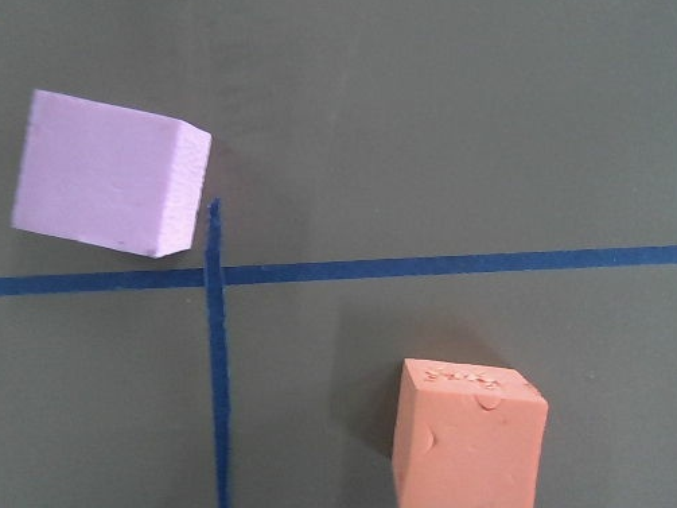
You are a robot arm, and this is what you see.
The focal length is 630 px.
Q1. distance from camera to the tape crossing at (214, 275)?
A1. 33.5 cm

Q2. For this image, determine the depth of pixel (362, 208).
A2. 33.2 cm

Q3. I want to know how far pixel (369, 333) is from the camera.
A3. 33.7 cm

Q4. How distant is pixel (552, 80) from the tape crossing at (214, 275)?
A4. 20.5 cm

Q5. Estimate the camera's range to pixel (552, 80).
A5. 32.6 cm

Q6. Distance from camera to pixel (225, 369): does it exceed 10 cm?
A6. Yep

